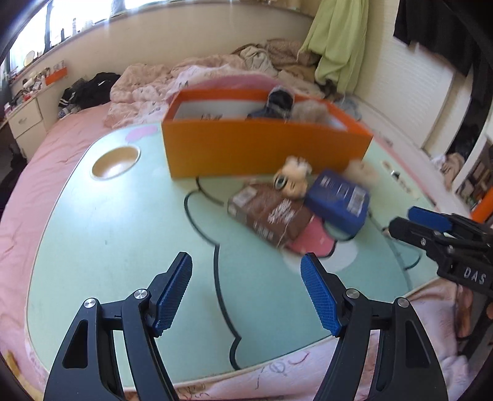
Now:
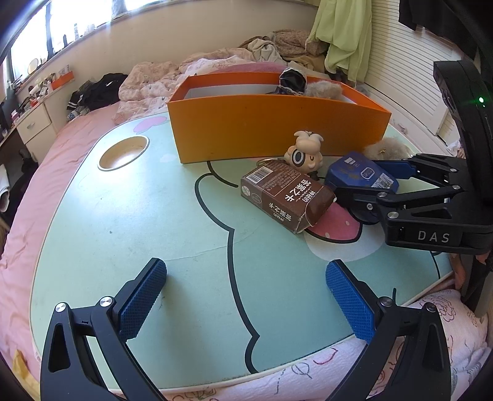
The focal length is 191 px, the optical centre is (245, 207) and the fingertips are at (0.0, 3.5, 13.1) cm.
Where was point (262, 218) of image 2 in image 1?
[246, 234]
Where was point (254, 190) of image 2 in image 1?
[240, 211]
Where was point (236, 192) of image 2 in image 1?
[223, 211]
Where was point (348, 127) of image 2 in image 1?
[330, 150]
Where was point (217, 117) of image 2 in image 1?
[207, 140]
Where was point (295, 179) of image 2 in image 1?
[276, 201]
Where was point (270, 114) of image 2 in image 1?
[257, 138]
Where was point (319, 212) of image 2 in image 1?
[297, 232]
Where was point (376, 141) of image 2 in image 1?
[355, 163]
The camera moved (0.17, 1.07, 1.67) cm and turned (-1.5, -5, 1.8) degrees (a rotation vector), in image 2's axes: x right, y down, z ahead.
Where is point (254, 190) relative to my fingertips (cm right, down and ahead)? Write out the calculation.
In image 1: (240, 211)
Lens distortion: small
Without the rotation = (240, 211) rotated by (1.5, 5, -1.8) degrees = (257, 206)
Disparity in y = 206 - 190 = 16 px
Pixels from centre = 206 - 207 = -1 px
Depth = (focal length · move down - pixels from centre · move ahead) / disparity = (191 · 1.07 - (-1) · 1.67) / 16 = (204.37 - (-1.67)) / 16 = 206.04 / 16 = 12.9 cm
Right of the camera = (x - centre x) · depth / focal length = (254 - 245) · 12.9 / 191 = 0.6 cm
Down from the camera = (y - centre y) · depth / focal length = (190 - 207) · 12.9 / 191 = -1.1 cm
From the fingertips = (right, down, depth) - fingertips = (0.6, -1.1, 12.9) - (0.0, 3.5, 13.1) = (0.6, -4.6, -0.2) cm
Between the fingers? no
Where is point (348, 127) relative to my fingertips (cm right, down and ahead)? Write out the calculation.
In image 1: (330, 150)
Lens distortion: too large to triangulate
Depth ≈ 16.6 cm
Right of the camera ≈ 10.9 cm
Down from the camera ≈ -8.4 cm
From the fingertips = (right, down, depth) - fingertips = (10.9, -8.4, 16.6) - (0.0, 3.5, 13.1) = (10.9, -11.9, 3.5) cm
Between the fingers? no
